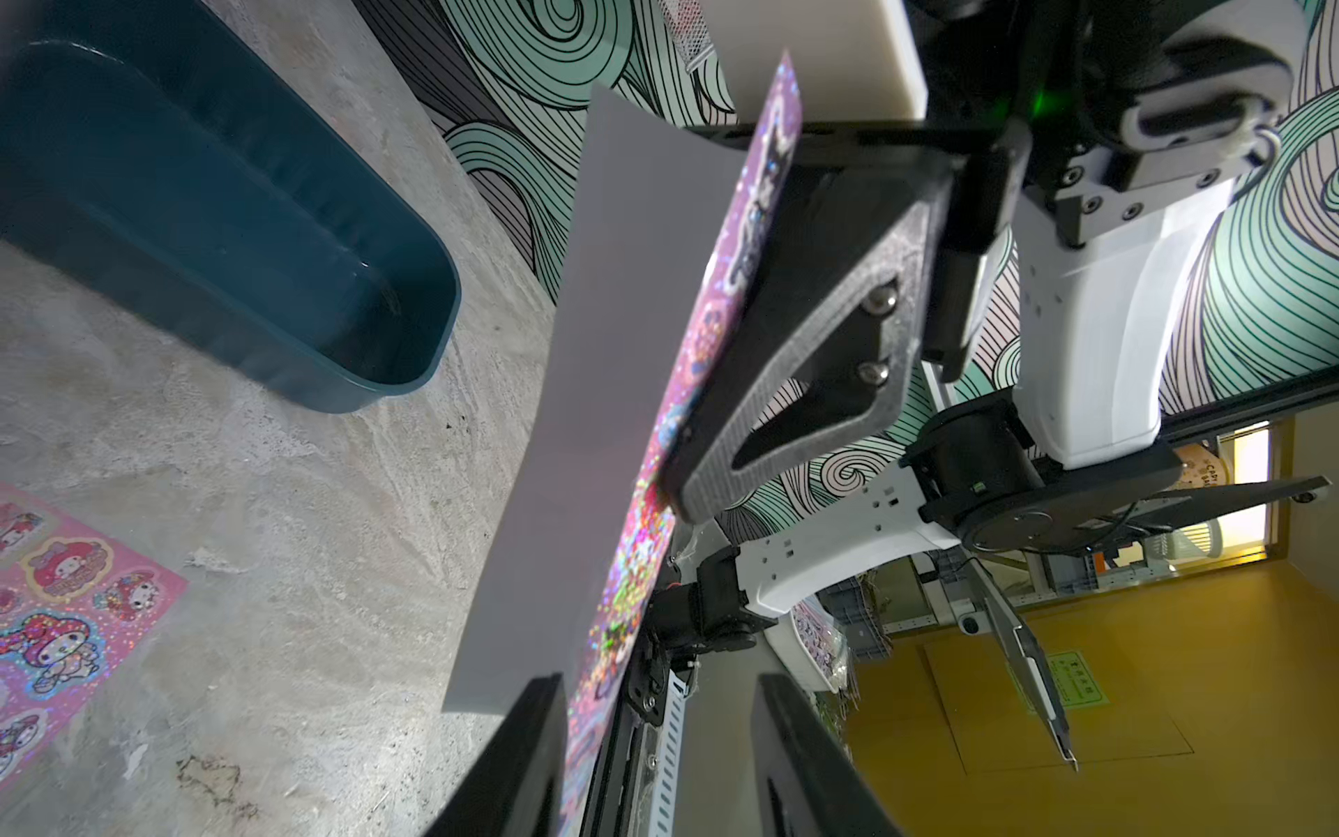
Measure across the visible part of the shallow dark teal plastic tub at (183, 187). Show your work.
Physical size ≈ 16.7 cm
Opposite edges: (151, 321), (284, 84)
Apparent size = √((284 - 151)² + (321 - 84)²) = 272 px
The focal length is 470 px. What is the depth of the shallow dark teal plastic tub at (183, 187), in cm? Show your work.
Depth = focal length × physical size / apparent size = 470 × 16.7 / 272 = 28.9 cm
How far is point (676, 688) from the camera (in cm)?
54.6
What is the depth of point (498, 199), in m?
0.637
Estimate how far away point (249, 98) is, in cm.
30.2
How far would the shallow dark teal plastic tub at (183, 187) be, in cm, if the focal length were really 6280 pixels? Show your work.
Depth = focal length × physical size / apparent size = 6280 × 16.7 / 272 = 385.6 cm
